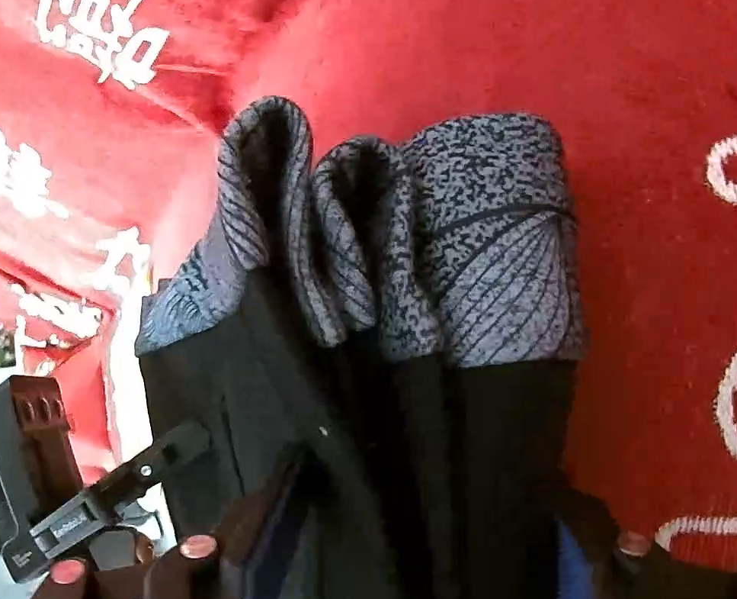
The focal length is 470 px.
depth of the pants near (398,502) (millimeters)	90
pixel (97,142) range from camera (millimeters)	446
distance pixel (373,101) to pixel (563,359) (millimeters)	169
